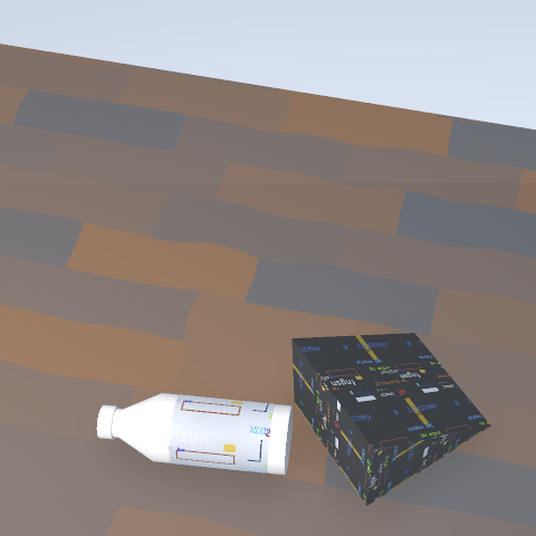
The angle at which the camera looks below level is 56°.
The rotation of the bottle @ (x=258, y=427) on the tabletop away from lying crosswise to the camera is 8°.
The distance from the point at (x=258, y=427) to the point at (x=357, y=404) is 98 mm.
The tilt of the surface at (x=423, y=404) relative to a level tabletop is 41°.
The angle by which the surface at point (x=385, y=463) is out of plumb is 0°.
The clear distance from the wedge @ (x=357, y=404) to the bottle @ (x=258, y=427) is 12 mm.
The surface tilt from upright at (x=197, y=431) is 65°.
